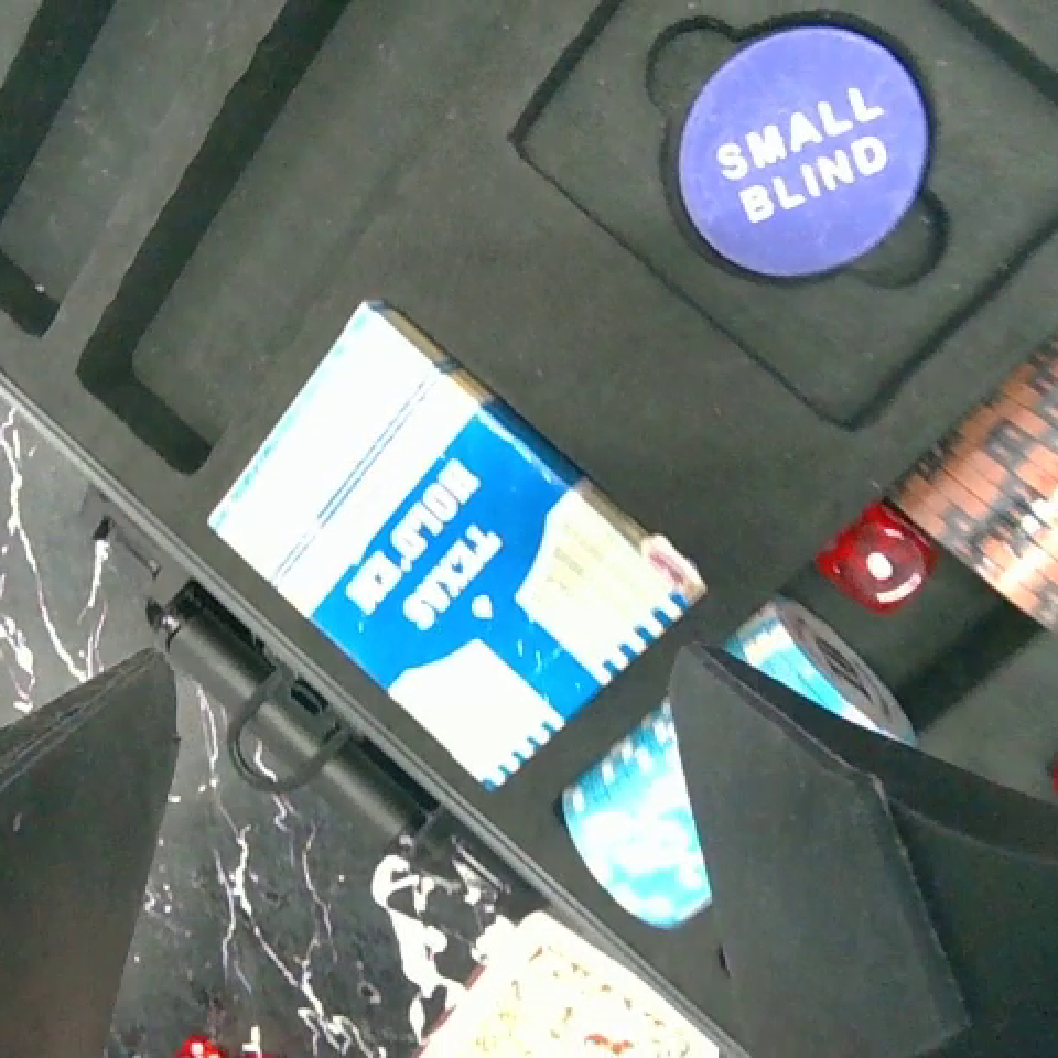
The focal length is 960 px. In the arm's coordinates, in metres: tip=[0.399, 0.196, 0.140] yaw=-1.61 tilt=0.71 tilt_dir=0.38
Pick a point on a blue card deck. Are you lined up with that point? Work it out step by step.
Blue card deck: at (450, 543)
Where the gripper would land if lowered straight down: (509, 573)
Offset right in the picture ≈ -0.013 m
Offset up in the picture ≈ 0.005 m
Picture right, in the arm's axes = (cos(yaw), sin(yaw)) = (cos(-1.61), sin(-1.61)) = (-0.039, -0.999)
Picture up, in the arm's axes = (-sin(yaw), cos(yaw)) = (0.999, -0.039)
Move = offset right · picture right + offset up · picture up = -0.013 · (-0.039, -0.999) + 0.005 · (0.999, -0.039) = (0.006, 0.013) m
Goal = tip + move = (0.399, 0.196) + (0.006, 0.013) = (0.405, 0.209) m
Distance to move = √(0.006² + 0.013²) = 0.014 m
Lined up (within 0.02 m)? 0.014 < 0.02, so yes
